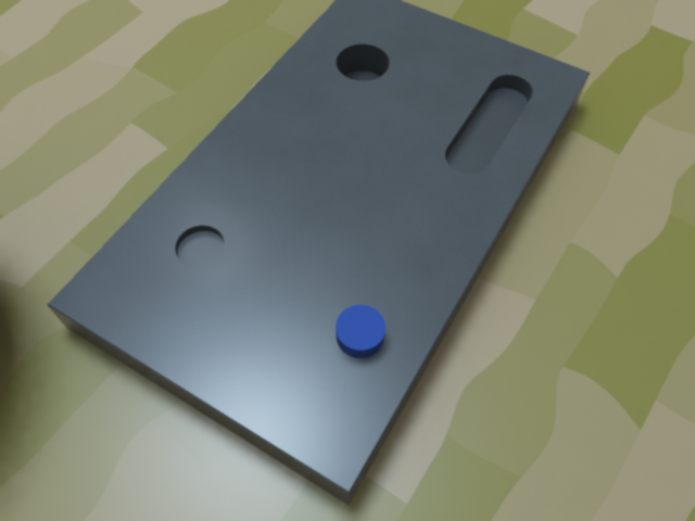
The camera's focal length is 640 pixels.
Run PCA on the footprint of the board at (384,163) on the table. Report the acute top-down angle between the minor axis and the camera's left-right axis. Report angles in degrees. 30
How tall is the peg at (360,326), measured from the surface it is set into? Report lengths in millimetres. 7
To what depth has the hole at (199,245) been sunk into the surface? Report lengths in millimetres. 4
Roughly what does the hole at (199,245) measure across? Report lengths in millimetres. 18
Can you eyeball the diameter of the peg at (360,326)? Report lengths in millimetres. 16
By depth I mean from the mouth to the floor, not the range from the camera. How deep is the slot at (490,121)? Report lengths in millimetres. 8
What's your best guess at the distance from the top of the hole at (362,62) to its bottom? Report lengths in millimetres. 16
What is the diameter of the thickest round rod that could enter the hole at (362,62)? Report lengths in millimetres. 24
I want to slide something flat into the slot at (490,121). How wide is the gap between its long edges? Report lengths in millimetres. 18
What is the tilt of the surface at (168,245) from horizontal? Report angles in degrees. 1
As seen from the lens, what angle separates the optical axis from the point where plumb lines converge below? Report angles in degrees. 31
